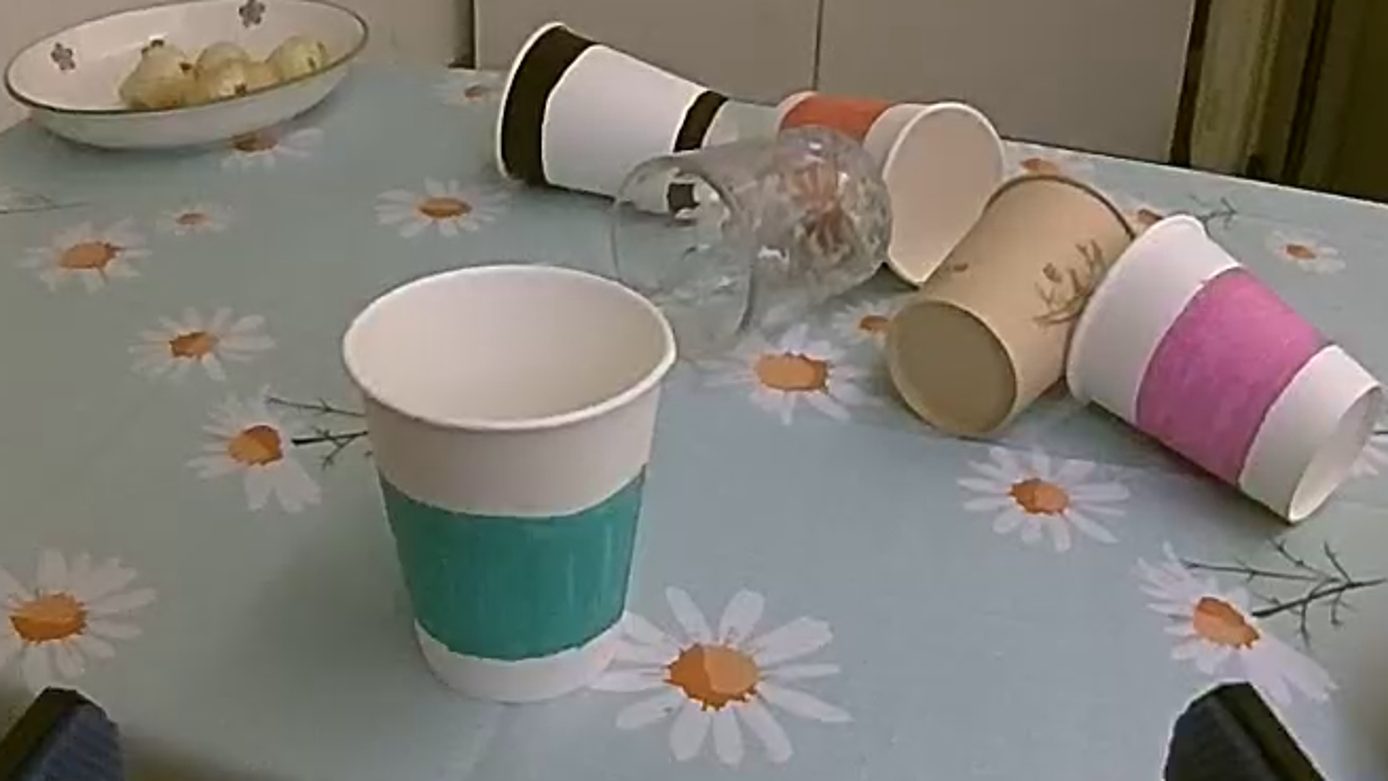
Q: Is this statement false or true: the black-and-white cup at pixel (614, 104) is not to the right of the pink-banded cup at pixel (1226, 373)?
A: true
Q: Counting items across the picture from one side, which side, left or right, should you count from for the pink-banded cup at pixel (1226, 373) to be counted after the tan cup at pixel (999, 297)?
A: left
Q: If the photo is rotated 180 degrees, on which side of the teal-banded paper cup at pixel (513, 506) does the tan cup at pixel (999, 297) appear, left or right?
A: left
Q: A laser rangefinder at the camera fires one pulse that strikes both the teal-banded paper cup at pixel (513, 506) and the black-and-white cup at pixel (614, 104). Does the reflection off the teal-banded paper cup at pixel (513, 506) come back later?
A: no
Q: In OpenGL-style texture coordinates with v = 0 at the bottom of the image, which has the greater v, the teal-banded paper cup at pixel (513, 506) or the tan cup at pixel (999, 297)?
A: the tan cup
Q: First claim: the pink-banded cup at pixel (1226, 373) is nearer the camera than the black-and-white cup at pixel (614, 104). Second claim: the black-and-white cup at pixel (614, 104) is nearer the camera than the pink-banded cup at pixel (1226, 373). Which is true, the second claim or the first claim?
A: the first claim
